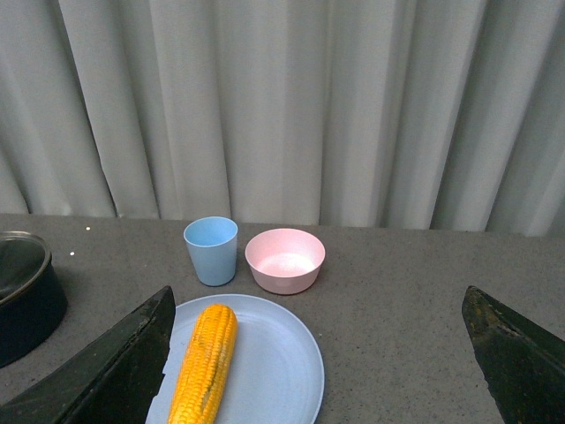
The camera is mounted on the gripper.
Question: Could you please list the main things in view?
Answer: Dark pot, blue cup, pink bowl, plate, corn, curtain, gripper fingers

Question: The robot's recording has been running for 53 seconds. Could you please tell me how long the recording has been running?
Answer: The recording has been running for 53 seconds.

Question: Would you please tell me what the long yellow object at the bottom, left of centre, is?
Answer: It looks like an ear of corn.

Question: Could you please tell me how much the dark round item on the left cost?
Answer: I can't tell its price from the photo.

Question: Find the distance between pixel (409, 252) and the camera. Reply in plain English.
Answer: 23.9 in.

